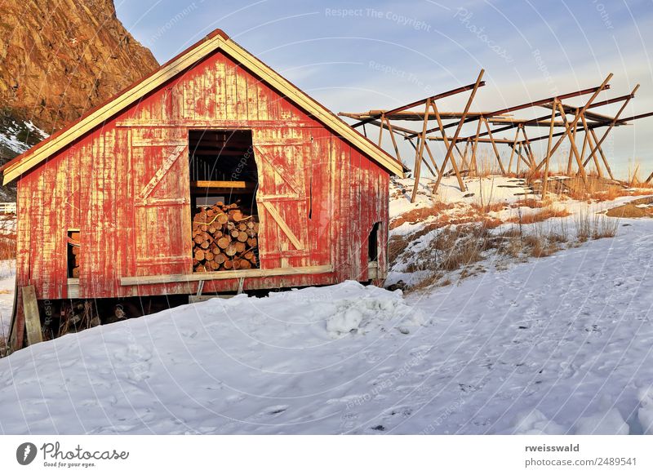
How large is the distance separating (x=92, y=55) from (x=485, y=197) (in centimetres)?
5276

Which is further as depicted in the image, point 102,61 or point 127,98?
point 102,61

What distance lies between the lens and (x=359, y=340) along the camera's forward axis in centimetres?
655

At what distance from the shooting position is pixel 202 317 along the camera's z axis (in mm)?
7188

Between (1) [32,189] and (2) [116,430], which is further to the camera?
(1) [32,189]

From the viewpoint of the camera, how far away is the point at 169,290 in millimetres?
9289

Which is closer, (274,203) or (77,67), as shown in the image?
(274,203)

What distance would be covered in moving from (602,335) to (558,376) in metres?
1.33

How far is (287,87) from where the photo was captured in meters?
9.34

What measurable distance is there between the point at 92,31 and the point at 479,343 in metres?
64.2

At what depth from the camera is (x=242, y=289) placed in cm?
961

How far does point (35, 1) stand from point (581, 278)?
62.7 metres

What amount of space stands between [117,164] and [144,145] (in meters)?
0.63

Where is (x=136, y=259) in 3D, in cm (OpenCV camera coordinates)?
(-368, 44, 903)

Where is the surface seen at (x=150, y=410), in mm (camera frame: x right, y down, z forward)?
(-1761, 1736, 4664)

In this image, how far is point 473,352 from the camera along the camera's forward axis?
5562 millimetres

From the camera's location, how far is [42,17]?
50500 mm

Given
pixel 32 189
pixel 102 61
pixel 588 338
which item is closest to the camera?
pixel 588 338

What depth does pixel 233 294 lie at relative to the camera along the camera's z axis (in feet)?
31.9

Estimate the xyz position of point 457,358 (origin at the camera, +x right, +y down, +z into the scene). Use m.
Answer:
(1.54, 1.42, 5.46)

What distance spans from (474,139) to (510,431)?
2090cm

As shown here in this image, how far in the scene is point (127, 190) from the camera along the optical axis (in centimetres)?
895

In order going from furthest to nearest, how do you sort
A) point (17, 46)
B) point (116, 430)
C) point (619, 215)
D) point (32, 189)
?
point (17, 46) > point (619, 215) > point (32, 189) > point (116, 430)
